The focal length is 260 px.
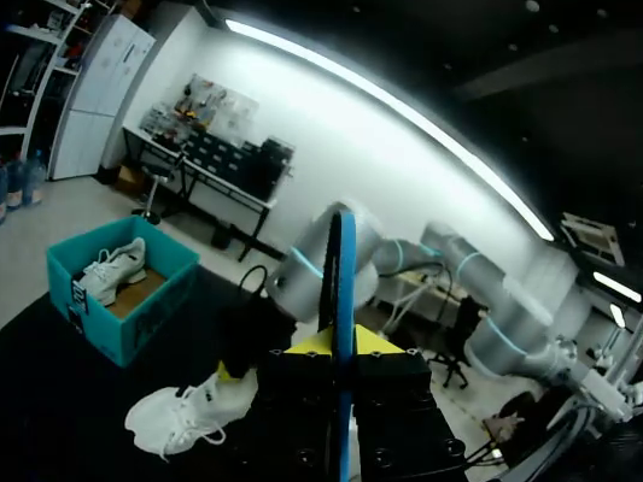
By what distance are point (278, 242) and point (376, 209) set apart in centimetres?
134.3

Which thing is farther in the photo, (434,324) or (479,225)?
(434,324)

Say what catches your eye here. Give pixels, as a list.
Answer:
- insole (343, 298)

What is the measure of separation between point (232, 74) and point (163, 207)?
6.412ft

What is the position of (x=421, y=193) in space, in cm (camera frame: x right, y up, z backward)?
(132.4, 63.1, -316.0)

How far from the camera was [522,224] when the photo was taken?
3371mm

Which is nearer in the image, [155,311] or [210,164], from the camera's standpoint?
[155,311]

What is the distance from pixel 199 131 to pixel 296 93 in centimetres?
127.1

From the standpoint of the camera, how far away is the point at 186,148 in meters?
2.559

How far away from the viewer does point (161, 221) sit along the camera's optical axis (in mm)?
2558

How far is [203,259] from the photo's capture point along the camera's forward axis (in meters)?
2.471

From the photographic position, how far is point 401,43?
229.8 cm

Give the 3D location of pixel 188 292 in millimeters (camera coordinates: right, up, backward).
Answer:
(-433, -167, -737)

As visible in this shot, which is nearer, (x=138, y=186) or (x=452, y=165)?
(x=138, y=186)

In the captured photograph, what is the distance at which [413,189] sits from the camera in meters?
3.143

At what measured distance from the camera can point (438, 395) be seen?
82.03 inches

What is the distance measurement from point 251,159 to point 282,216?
0.836 meters

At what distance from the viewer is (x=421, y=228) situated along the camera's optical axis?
3.269 meters
